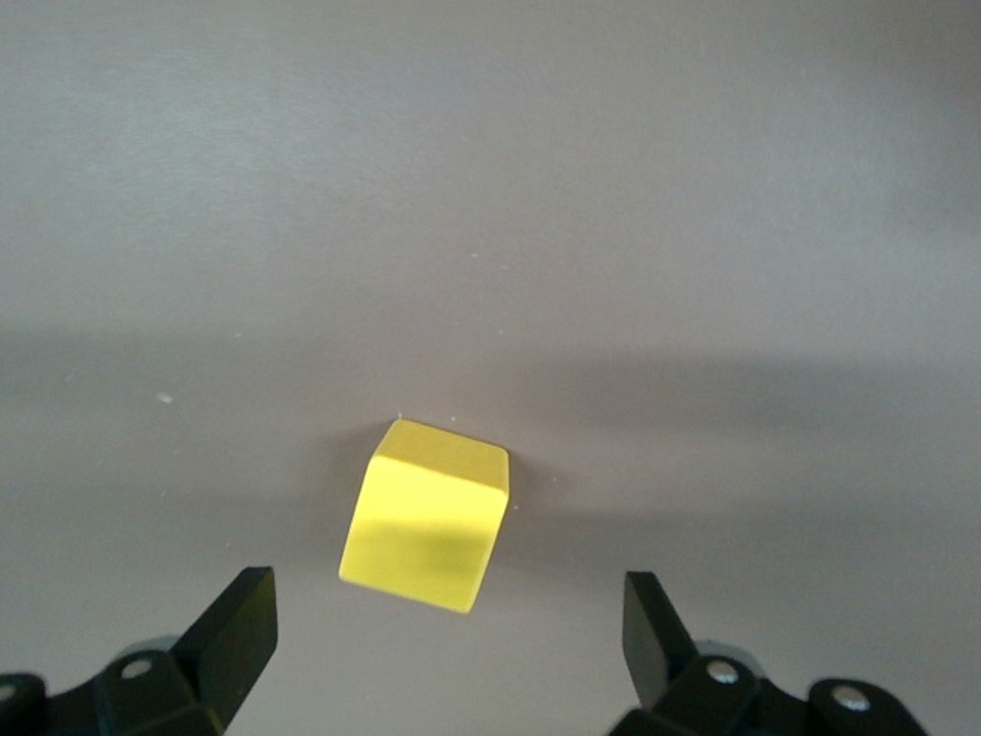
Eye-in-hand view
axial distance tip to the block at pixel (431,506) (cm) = 4.3
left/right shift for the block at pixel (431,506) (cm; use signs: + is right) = -1.0
